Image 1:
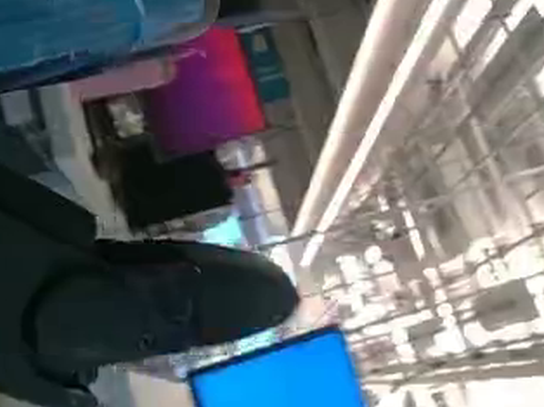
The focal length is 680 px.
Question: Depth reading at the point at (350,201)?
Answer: 5.79 metres

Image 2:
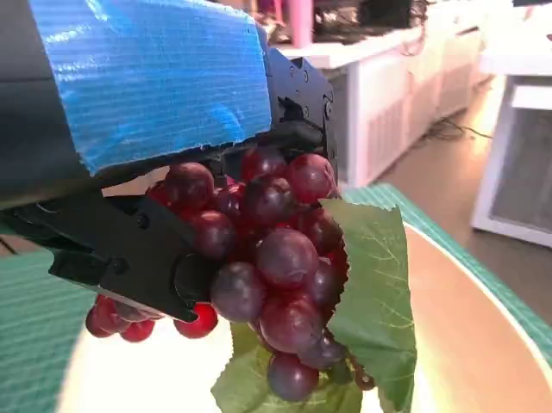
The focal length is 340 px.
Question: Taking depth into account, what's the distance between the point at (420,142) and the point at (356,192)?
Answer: 2.27 metres

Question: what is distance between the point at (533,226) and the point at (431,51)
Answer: 1.35 metres

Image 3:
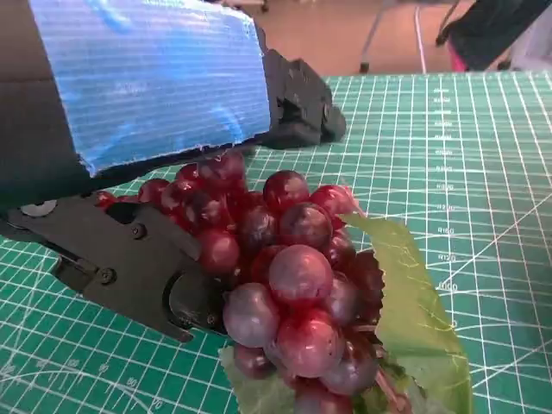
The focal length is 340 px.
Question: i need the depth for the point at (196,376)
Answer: 0.13 metres

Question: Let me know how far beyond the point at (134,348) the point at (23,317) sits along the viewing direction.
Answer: 0.02 metres

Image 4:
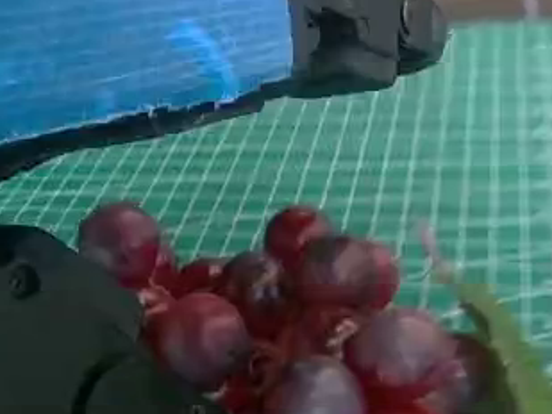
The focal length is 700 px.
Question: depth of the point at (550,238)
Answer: 0.22 metres

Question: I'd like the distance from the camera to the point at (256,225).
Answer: 0.25 metres

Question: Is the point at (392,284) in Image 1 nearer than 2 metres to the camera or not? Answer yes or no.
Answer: no

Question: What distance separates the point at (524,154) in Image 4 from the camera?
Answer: 0.25 metres

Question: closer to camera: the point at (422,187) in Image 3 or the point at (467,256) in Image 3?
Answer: the point at (467,256) in Image 3

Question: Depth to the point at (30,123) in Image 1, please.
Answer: 1.56 metres

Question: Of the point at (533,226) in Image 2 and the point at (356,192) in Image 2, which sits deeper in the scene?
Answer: the point at (533,226) in Image 2

